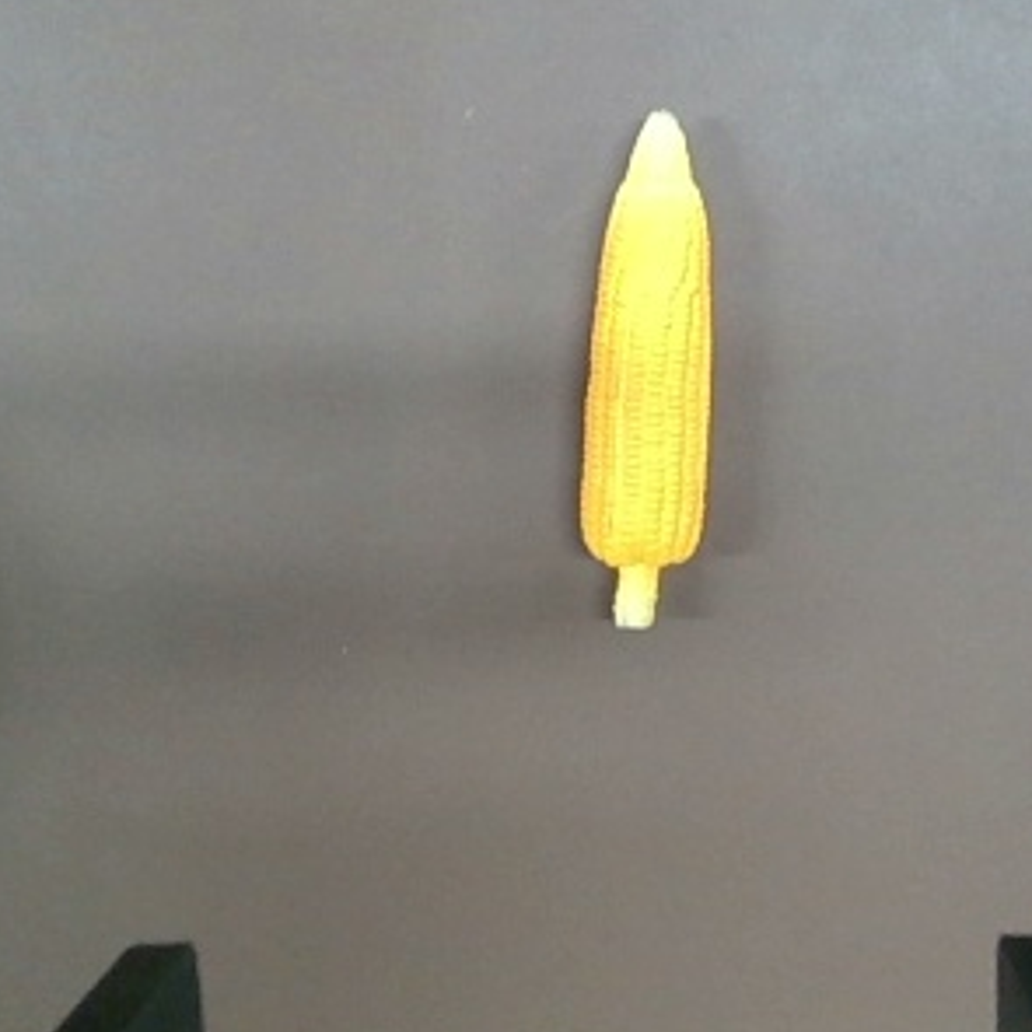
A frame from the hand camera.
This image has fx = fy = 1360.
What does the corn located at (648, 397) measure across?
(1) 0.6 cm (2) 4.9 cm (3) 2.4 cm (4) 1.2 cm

(2) 4.9 cm

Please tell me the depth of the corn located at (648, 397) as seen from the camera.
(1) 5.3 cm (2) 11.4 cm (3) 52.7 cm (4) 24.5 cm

(3) 52.7 cm

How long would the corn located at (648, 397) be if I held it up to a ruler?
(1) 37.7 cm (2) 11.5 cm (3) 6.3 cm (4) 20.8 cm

(4) 20.8 cm

